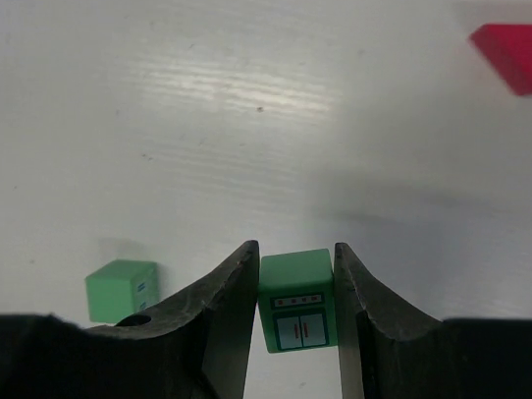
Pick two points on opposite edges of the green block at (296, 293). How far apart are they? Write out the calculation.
Real size ≈ 3.6 cm
Edge pixels: (291, 254), (303, 349)
Size in pixels = √((303 − 291)² + (349 − 254)²) = 96 px
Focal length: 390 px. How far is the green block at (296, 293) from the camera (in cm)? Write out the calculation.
Distance from the camera = focal length × real size / size in pixels = 390 × 3.6 / 96 = 14.6 cm
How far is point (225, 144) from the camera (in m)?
0.226
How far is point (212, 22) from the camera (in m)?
0.212
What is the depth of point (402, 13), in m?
0.201
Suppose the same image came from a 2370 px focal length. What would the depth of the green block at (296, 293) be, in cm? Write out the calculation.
Distance from the camera = focal length × real size / size in pixels = 2370 × 3.6 / 96 = 88.9 cm
